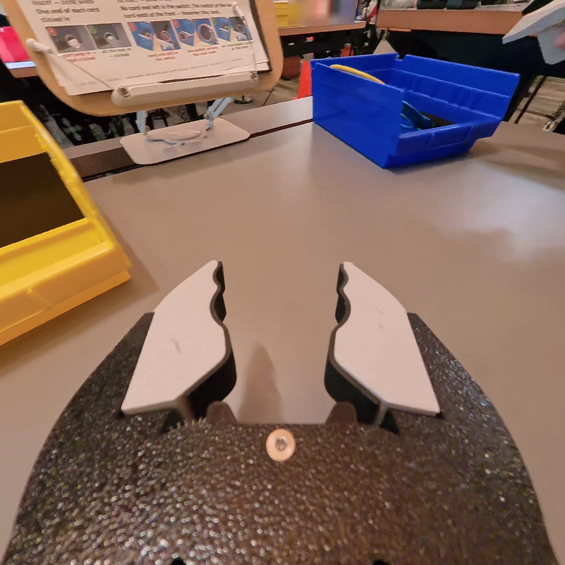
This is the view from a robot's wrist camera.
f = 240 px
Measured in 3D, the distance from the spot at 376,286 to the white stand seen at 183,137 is 0.510 metres.
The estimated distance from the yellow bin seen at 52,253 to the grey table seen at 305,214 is 0.294 metres.
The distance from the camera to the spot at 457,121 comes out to 0.444 metres.
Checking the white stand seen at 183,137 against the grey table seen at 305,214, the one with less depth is the grey table.
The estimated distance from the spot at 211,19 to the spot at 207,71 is 0.070 metres.
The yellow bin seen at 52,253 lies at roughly 0.261 metres from the camera.
